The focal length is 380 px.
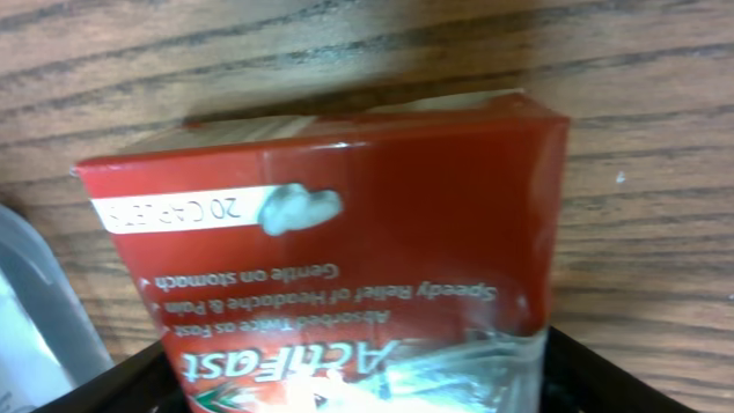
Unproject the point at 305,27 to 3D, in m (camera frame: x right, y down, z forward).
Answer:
(-0.012, -0.034, 0.070)

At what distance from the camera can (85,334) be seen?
107 mm

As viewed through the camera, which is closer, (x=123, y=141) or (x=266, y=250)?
(x=266, y=250)

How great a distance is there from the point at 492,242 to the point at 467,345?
19 millimetres

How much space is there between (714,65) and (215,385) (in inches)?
4.16

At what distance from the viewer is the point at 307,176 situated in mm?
51

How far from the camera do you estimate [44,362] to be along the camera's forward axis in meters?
0.10

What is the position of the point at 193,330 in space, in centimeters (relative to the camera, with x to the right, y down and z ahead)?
(-2.9, 2.1, 6.3)

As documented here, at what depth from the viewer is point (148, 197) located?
5.4cm

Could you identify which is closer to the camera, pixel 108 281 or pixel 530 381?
pixel 530 381

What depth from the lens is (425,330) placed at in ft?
0.20

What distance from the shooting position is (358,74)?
2.87 inches

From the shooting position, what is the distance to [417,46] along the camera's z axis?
7.0cm

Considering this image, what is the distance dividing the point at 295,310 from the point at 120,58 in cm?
6.4

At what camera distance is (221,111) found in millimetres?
79

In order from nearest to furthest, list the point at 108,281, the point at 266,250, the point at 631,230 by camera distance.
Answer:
1. the point at 266,250
2. the point at 631,230
3. the point at 108,281

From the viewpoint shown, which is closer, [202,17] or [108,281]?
[202,17]

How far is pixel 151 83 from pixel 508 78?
0.07m

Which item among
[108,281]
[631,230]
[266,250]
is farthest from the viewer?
[108,281]

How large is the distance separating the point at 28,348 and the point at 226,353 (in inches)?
2.62

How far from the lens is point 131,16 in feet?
0.24

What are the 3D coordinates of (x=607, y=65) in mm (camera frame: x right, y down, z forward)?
(44, -26, 68)
